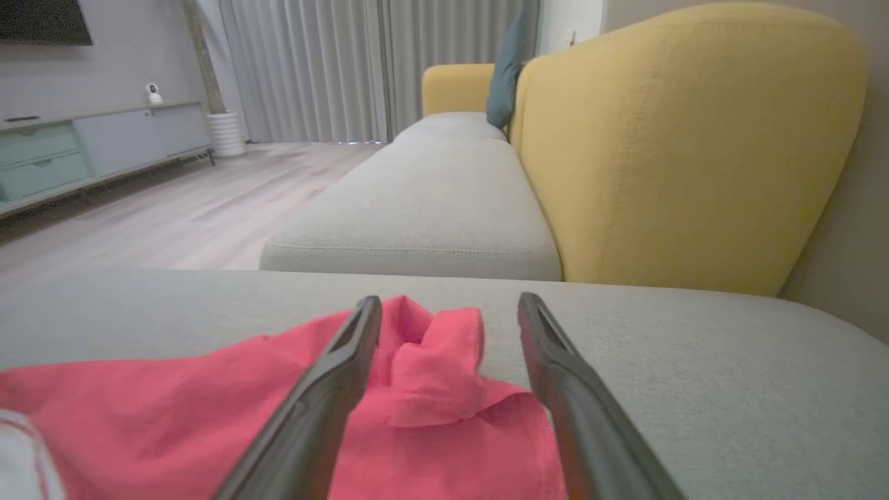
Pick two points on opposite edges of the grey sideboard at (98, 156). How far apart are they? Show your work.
Real size ~ 36.6 cm
Edge pixels: (86, 115), (106, 181)
Size in pixels = sqrt((106 - 86)**2 + (181 - 115)**2) = 69 px
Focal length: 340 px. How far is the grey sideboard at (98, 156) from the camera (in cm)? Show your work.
Depth = focal length * real size / size in pixels = 340 * 36.6 / 69 = 180.3 cm
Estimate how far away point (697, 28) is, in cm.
37.9
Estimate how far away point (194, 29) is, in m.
2.678
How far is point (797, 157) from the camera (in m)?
0.402
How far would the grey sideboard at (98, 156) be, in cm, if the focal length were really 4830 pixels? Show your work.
Depth = focal length * real size / size in pixels = 4830 * 36.6 / 69 = 2562.0 cm
